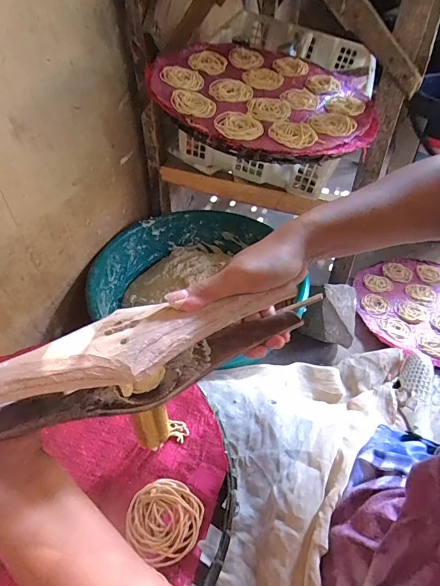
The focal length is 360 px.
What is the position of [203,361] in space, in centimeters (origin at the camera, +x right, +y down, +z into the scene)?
(-1.4, 6.1, 31.9)

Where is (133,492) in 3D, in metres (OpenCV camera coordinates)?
(-0.087, 0.199, 0.363)

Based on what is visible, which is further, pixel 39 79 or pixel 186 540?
pixel 39 79

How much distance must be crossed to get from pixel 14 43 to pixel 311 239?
48.2cm

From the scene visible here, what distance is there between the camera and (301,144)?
497mm

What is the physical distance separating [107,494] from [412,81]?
26.68 inches

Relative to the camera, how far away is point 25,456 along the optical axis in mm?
267

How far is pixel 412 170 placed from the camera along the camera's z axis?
1.105 ft

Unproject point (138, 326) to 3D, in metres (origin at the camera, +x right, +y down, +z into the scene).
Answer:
(-0.061, 0.025, 0.274)

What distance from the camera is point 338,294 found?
2.431 feet

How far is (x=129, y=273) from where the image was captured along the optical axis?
2.789 ft

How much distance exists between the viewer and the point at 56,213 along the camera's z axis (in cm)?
62.9

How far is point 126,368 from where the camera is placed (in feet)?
0.835

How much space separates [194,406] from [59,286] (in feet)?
1.292

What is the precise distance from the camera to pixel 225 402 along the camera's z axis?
524 mm

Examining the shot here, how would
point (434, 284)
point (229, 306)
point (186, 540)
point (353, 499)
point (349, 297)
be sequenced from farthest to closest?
point (434, 284), point (349, 297), point (353, 499), point (186, 540), point (229, 306)

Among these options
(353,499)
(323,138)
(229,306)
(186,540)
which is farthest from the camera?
(323,138)

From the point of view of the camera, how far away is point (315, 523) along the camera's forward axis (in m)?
0.369

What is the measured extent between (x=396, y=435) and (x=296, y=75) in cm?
59.0

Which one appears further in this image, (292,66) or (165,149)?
(165,149)

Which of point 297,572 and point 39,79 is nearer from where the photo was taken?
point 297,572

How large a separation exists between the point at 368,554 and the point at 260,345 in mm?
209

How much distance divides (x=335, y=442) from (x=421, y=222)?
0.879ft
